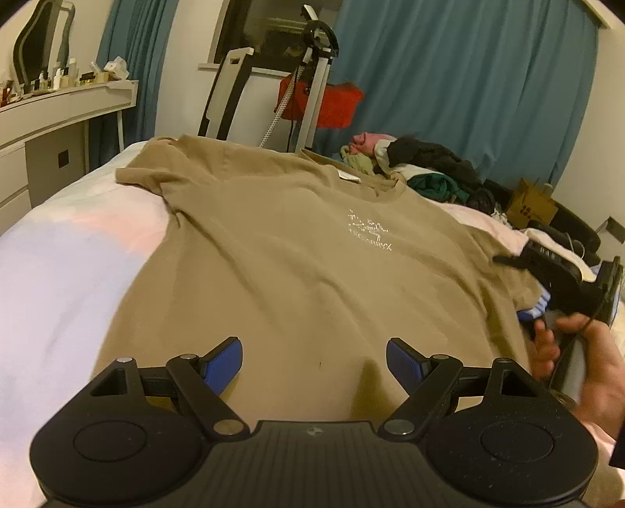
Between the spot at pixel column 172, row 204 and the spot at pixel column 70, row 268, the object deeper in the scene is the spot at pixel column 172, row 204.
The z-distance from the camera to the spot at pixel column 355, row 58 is 1229 millimetres.
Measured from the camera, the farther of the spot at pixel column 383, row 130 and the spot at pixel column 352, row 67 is the spot at pixel column 383, row 130.
